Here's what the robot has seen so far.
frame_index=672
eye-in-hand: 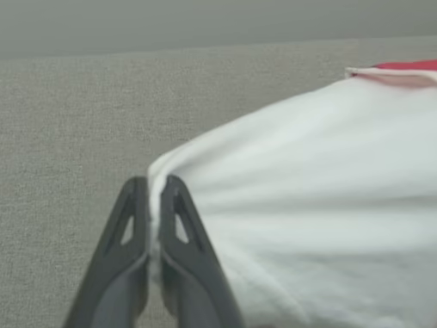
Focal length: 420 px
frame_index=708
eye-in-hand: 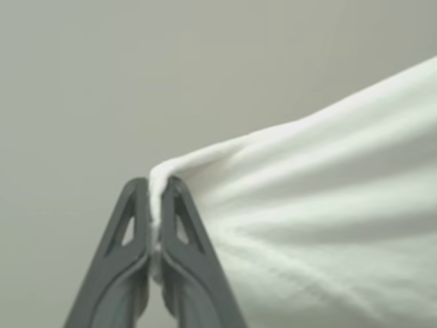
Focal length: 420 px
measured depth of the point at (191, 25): 0.497 m.
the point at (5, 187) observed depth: 0.490 m.
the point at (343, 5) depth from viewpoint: 0.539 m.
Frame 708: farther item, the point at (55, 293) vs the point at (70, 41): The point at (55, 293).
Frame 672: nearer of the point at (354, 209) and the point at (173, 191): The point at (173, 191).
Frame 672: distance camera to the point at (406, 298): 0.135 m.
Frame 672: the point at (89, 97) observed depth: 0.370 m.
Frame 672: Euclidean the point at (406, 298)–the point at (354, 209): 0.032 m.
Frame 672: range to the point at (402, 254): 0.131 m.
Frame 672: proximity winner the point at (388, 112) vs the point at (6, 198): The point at (388, 112).
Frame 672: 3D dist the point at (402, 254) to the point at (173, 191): 0.074 m.
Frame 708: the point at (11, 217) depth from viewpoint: 0.502 m.
